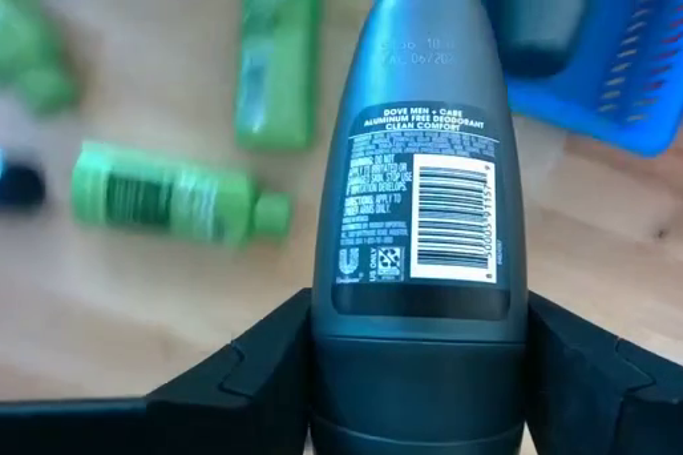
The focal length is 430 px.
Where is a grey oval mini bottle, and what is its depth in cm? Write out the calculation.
Pixel: (419, 173)
Edge pixels: (318, 239), (524, 239)
Size in the image = 524 - 318 = 206 px
True size: about 4.1 cm
Distance = focal length * true size / size in the image = 430 * 4.1 / 206 = 8.6 cm
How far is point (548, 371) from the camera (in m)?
0.081
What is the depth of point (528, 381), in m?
0.089
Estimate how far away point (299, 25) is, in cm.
19.5
